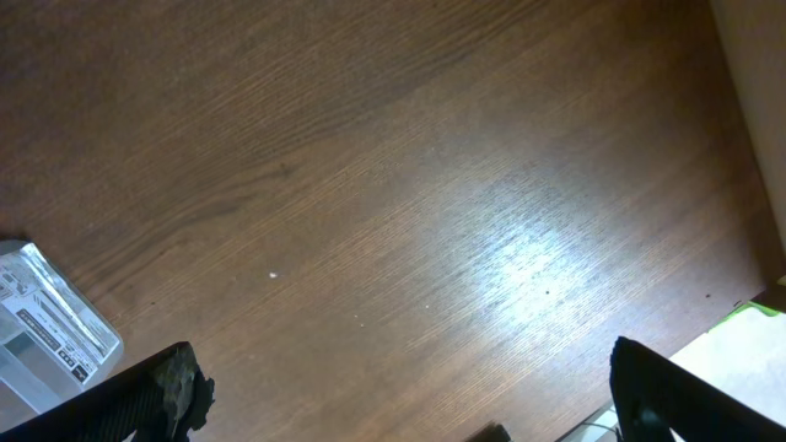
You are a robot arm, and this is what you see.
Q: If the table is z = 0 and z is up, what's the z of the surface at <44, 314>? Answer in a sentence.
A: Its height is 5.0 cm.
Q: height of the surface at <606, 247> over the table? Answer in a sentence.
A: Its height is 0.0 cm.
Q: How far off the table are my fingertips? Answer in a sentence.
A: I'd estimate 22.9 cm.
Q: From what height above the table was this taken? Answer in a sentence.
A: It's 31.3 cm up.
